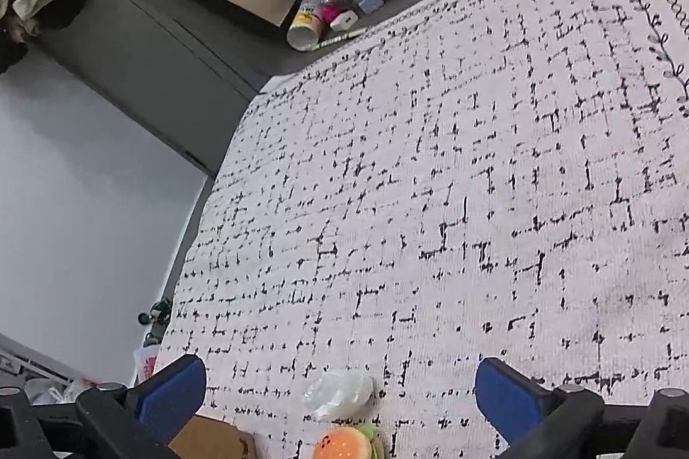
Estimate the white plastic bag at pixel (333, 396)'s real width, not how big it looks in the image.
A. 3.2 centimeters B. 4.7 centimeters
A.
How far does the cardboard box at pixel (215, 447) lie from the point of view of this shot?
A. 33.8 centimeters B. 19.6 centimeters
A.
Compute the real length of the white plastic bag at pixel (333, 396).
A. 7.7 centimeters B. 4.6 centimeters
B.
